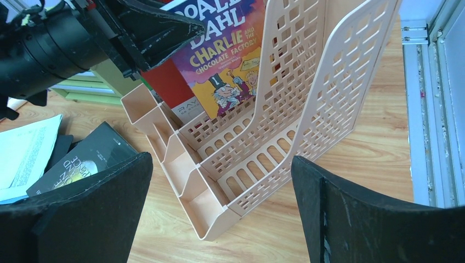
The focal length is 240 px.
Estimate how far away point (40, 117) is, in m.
0.690
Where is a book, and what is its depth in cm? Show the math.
Pixel: (103, 150)
Edges: (33, 184), (122, 137)
Size in the image = sqrt((122 - 33)^2 + (184 - 137)^2) = 101 px
Real size: about 21.1 cm
Distance from the camera = focal length * real size / size in the image = 240 * 21.1 / 101 = 50.1 cm
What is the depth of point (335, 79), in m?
0.241
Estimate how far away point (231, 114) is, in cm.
46.5
